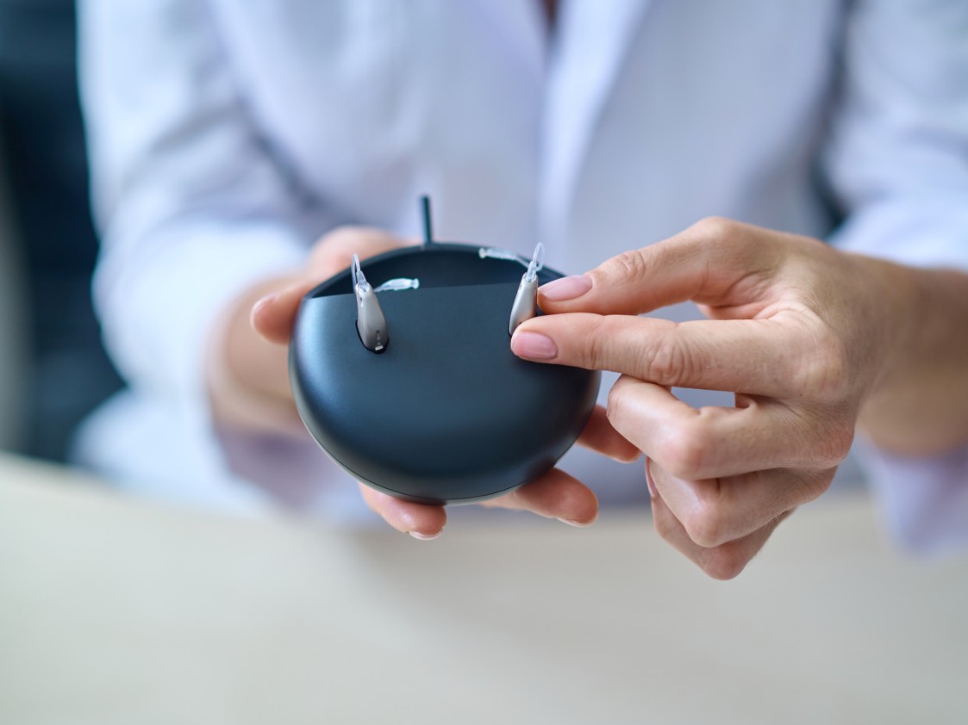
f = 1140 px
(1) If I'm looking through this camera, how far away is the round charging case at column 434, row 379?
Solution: 12.7 in
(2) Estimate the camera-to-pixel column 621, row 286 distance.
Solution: 13.4 in
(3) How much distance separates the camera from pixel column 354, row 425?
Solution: 12.6 in
